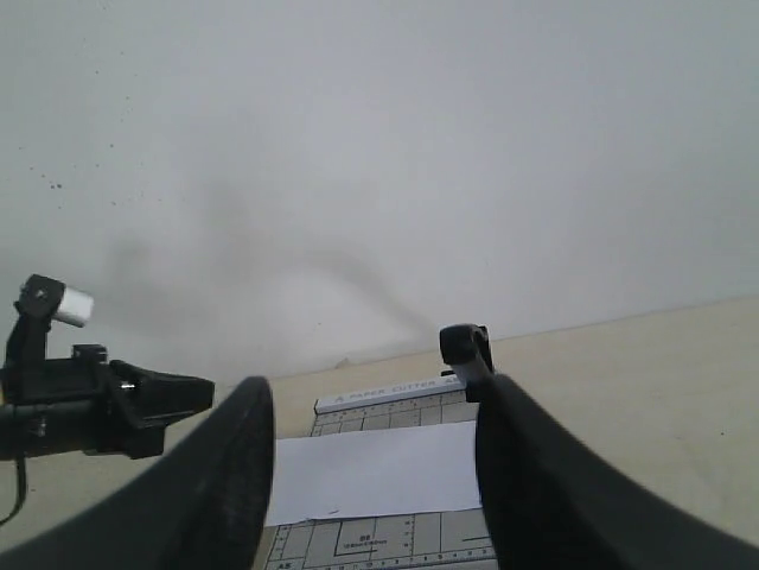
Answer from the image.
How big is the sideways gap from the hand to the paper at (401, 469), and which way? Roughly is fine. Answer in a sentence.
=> The side offset from the fingertips to the paper works out to 24 mm to the right.
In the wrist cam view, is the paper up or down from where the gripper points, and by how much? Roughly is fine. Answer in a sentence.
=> In the wrist camera image, the vertical offset of the paper from the gripper's pointing line is 269 mm down.
